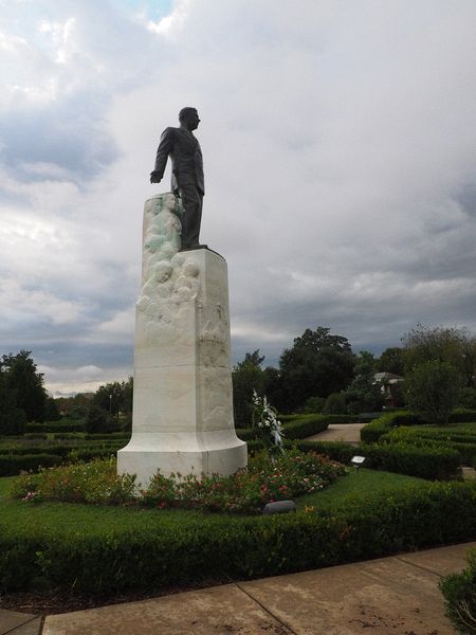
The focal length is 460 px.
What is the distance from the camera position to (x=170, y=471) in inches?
289

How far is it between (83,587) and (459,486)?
4.45m

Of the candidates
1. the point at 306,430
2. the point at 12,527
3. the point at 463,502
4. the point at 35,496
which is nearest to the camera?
the point at 12,527

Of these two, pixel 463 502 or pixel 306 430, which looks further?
pixel 306 430

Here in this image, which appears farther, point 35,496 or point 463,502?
point 35,496

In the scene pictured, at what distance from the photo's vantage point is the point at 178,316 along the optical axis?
8086 mm

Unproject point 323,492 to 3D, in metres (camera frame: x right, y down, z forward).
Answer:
(1.40, 2.88, 7.61)

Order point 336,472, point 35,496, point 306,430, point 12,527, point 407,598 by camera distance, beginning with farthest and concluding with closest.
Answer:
1. point 306,430
2. point 336,472
3. point 35,496
4. point 12,527
5. point 407,598

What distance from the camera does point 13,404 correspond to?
25.6 meters

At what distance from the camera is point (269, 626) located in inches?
128

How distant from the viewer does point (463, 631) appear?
8.67ft

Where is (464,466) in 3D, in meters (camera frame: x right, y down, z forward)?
(5.95, 3.89, 12.12)

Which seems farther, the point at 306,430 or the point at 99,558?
the point at 306,430

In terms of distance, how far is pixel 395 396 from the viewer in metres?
43.9

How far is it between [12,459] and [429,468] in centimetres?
1017

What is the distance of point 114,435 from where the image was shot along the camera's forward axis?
21750 millimetres

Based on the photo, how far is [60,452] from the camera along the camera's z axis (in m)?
14.6

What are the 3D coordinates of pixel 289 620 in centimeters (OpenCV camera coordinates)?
(37, 218, 333)

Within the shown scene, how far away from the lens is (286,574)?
430cm

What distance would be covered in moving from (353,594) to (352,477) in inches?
212

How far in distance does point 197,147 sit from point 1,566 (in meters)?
7.79

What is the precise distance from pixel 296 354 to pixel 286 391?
4447mm

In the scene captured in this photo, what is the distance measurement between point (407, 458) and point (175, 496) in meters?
5.45
